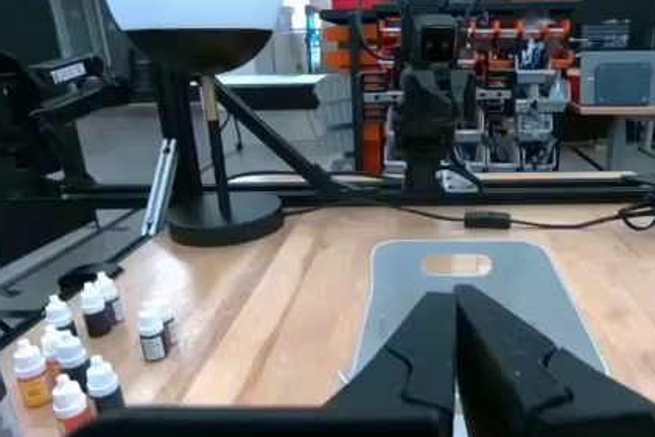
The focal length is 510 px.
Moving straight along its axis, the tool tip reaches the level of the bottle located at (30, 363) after 20 cm.
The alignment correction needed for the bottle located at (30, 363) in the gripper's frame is 27 cm to the left and 16 cm down.
